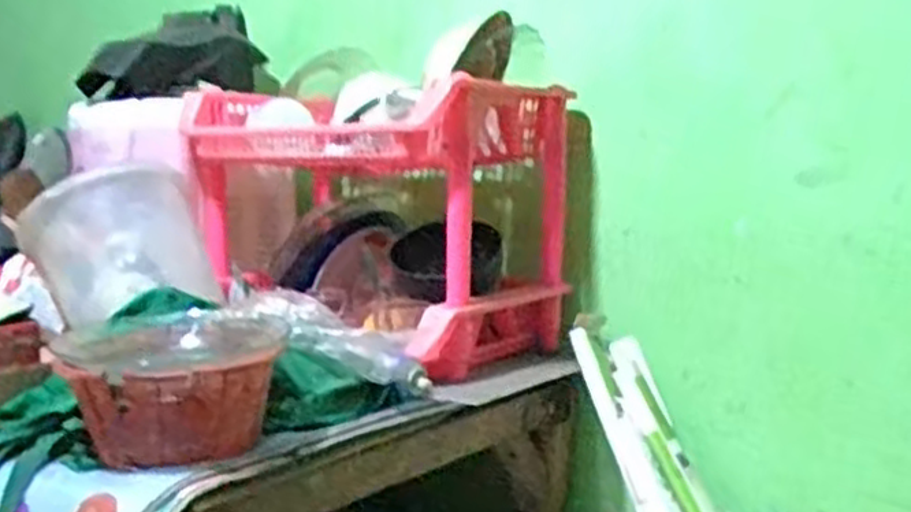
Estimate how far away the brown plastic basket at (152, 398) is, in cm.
87.5
